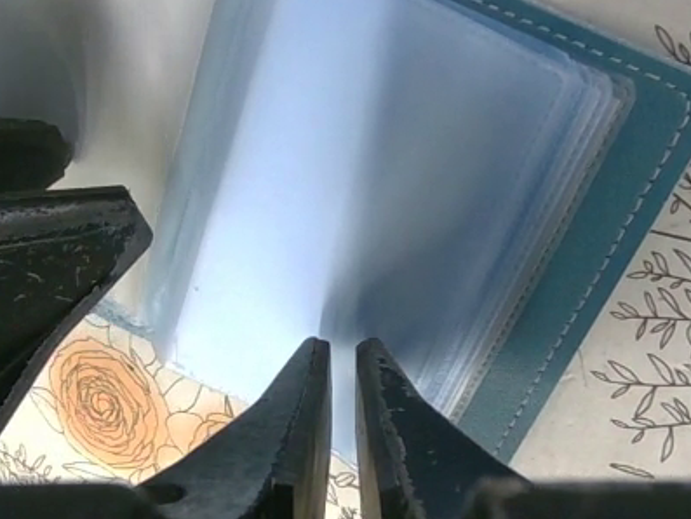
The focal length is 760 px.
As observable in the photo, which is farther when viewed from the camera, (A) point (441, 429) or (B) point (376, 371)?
(B) point (376, 371)

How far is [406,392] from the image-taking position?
4.37 inches

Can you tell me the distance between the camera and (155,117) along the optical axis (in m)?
0.162

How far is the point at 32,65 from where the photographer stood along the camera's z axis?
17.3cm

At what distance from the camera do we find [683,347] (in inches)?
5.22

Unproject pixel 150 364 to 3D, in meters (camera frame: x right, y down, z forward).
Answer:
(-0.049, 0.027, 0.190)

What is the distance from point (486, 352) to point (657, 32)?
65mm

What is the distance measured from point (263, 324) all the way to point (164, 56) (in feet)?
0.198

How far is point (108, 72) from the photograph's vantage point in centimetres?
16.4

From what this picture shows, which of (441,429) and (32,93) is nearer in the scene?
(441,429)

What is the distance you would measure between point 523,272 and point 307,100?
2.05 inches

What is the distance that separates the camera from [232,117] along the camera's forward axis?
153mm

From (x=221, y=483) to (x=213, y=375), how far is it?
0.337 ft

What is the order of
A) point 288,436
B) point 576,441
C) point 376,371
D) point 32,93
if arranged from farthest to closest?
1. point 32,93
2. point 576,441
3. point 376,371
4. point 288,436

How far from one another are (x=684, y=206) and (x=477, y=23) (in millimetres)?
46

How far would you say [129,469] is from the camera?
0.205m

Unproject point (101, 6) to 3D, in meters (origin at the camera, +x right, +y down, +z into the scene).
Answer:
(-0.052, -0.054, 0.159)

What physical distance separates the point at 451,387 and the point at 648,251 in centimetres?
4.8

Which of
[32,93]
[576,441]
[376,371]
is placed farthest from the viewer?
[32,93]

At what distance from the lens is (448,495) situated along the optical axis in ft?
0.244

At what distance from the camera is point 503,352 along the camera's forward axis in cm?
14.6

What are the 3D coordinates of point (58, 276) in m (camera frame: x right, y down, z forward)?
(-0.052, 0.003, 0.137)

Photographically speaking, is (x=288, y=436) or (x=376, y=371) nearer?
(x=288, y=436)
